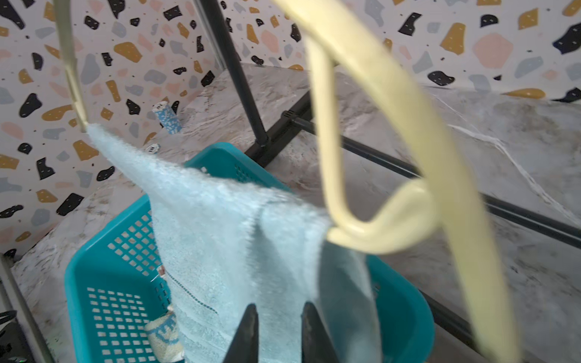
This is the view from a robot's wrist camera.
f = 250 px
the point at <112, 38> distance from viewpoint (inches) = 22
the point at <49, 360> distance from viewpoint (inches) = 14
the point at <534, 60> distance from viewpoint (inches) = 17
